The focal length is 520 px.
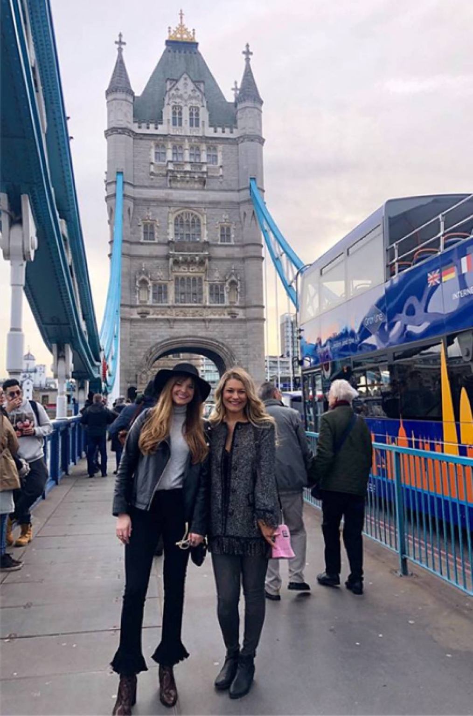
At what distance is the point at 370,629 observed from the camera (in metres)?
3.07

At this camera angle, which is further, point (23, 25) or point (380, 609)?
point (23, 25)

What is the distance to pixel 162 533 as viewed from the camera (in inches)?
102

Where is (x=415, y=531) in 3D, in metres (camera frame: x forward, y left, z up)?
(5.62, -1.94, -1.88)

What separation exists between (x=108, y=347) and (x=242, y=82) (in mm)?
26859

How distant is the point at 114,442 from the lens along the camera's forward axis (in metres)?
7.73

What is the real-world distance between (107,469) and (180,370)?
8.79 m

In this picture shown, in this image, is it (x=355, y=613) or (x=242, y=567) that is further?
(x=355, y=613)

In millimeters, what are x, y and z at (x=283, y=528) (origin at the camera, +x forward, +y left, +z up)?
(2643, -239, -869)

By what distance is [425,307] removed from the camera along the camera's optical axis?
588cm

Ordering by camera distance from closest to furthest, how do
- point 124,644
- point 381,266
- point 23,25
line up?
point 124,644
point 23,25
point 381,266

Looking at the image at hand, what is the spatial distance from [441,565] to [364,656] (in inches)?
52.2

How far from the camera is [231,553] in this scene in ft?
8.21

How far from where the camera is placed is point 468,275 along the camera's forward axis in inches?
202

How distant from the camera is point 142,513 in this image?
8.21 feet

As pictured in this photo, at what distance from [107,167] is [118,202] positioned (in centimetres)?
420

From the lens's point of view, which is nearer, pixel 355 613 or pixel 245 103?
pixel 355 613

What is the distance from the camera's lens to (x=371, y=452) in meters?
3.87

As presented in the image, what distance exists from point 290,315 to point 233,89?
22134 millimetres

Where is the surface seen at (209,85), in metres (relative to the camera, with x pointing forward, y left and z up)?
(44.00, 2.32, 23.14)

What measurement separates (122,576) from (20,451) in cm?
169

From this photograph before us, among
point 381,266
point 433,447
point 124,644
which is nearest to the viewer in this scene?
point 124,644

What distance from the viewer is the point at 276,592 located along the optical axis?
3566mm
